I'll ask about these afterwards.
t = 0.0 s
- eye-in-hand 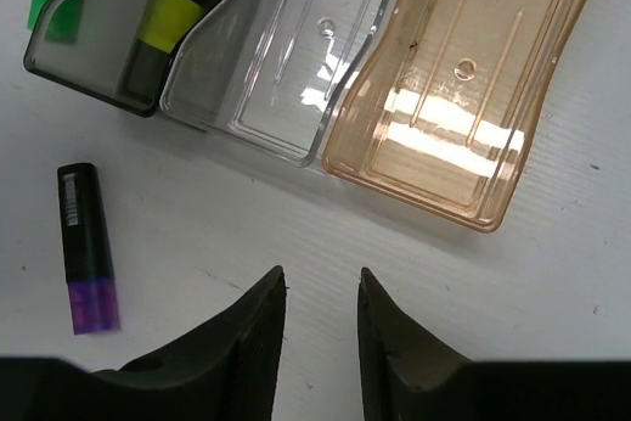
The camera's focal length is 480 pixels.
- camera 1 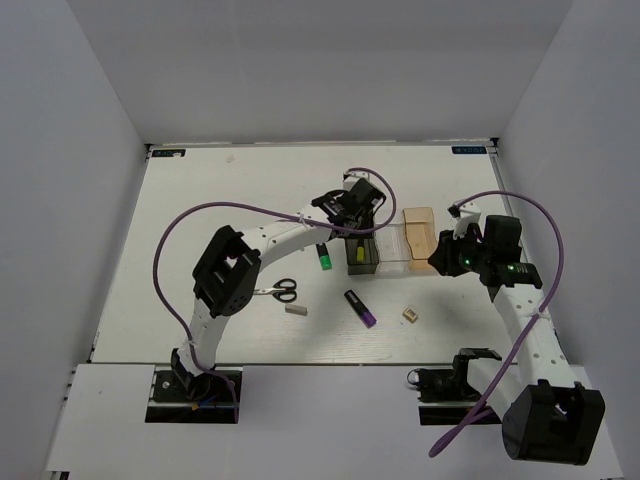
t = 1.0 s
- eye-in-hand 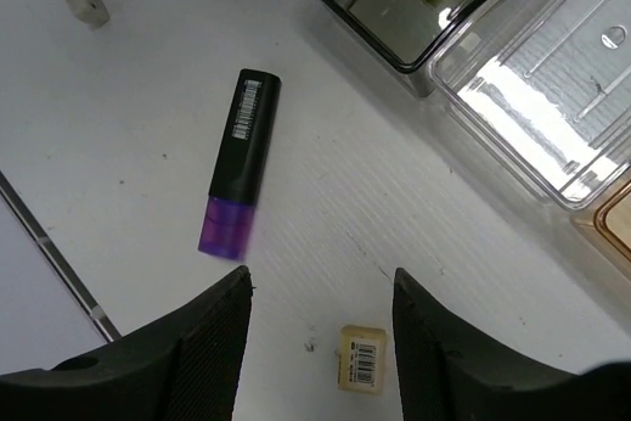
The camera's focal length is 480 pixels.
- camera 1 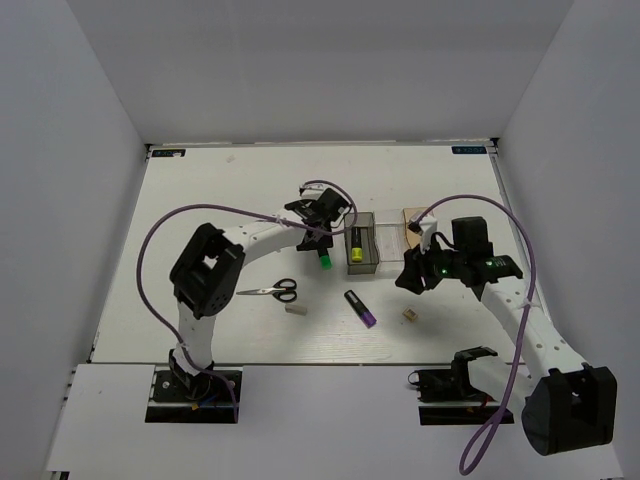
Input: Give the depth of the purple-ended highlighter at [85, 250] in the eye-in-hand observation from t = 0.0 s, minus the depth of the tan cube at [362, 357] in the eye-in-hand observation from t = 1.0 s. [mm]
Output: 41 millimetres.
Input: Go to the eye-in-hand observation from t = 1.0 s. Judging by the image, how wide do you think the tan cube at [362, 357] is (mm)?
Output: Around 24 millimetres.
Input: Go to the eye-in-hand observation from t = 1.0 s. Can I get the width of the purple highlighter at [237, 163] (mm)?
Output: Around 27 millimetres.
